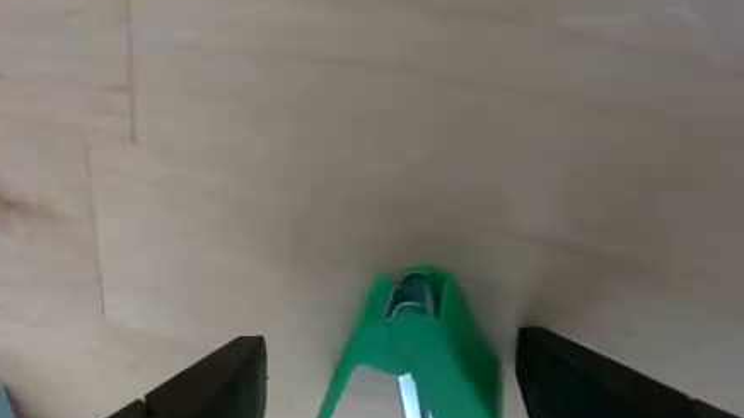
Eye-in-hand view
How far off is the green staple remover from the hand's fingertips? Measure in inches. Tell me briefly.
Estimated at 0.5in.
